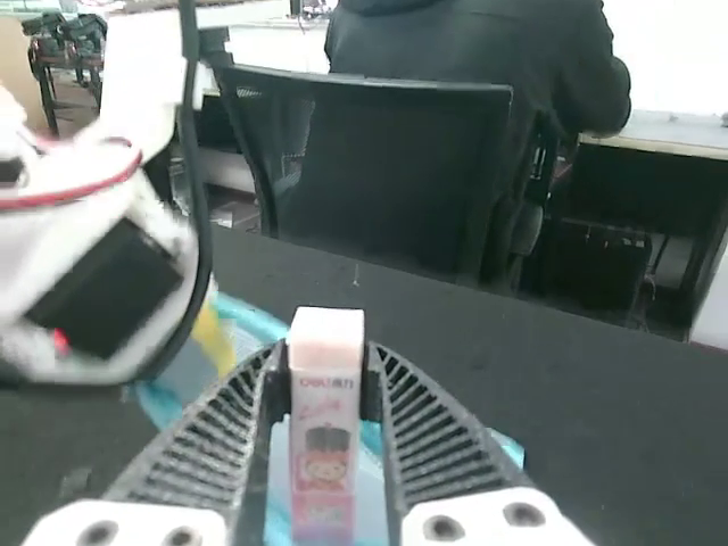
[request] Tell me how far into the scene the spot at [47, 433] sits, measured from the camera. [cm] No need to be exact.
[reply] Relative to the camera, the spot at [47, 433] sits at a depth of 30 cm.
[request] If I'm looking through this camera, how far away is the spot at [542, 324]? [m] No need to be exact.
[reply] The spot at [542, 324] sits 0.40 m from the camera.
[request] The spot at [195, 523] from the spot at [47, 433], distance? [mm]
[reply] Straight-line distance, the spot at [195, 523] to the spot at [47, 433]: 285 mm.
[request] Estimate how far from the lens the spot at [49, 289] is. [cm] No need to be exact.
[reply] In camera coordinates, the spot at [49, 289] has a depth of 13 cm.
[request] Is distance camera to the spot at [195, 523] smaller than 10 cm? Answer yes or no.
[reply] yes
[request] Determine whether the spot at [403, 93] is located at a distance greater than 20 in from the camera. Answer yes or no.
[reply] yes
